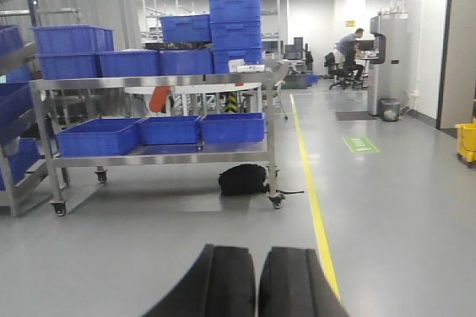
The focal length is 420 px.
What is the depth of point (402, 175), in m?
3.17
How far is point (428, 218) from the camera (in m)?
2.40
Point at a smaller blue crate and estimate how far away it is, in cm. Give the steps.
Pixel: (180, 29)
Opposite edges: (162, 28), (209, 28)
Size in pixels = 209 - 162 = 47 px
Physical size ~ 29.3 cm
Distance from the camera = focal length * physical size / size in pixels = 420 * 29.3 / 47 = 261.8 cm
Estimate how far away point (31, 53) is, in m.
2.99
